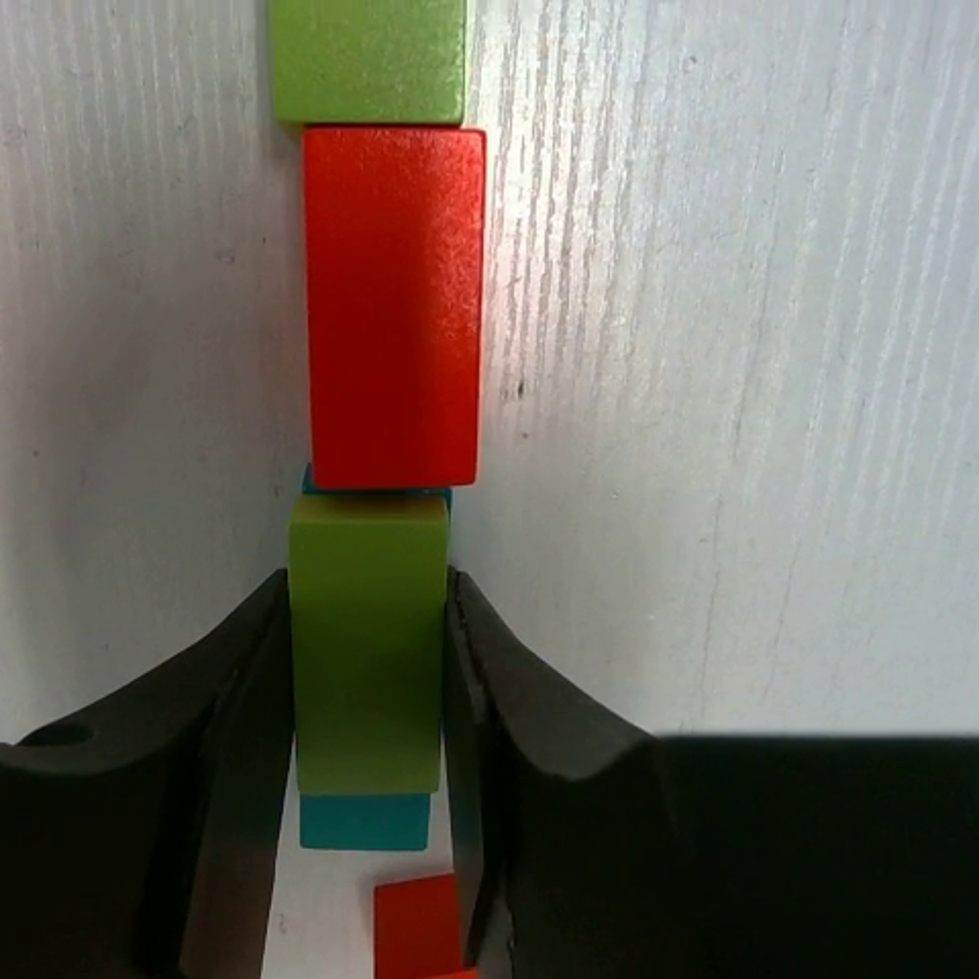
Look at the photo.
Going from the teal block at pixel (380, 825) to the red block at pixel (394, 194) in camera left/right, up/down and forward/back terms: 0.1 inches right, 4.0 inches up and 1.6 inches back.
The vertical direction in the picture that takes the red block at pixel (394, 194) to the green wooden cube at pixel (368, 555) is down.
